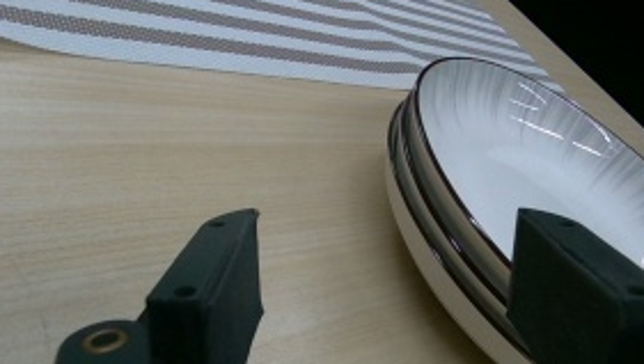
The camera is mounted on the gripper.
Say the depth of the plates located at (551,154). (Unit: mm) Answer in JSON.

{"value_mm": 260}

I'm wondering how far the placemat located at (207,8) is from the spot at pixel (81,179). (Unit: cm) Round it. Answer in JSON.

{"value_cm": 14}

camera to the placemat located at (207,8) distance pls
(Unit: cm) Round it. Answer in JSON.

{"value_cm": 26}

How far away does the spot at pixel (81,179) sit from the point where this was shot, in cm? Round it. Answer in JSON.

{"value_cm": 15}

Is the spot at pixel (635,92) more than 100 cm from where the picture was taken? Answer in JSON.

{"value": false}

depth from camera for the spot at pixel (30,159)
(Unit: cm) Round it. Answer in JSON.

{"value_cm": 15}

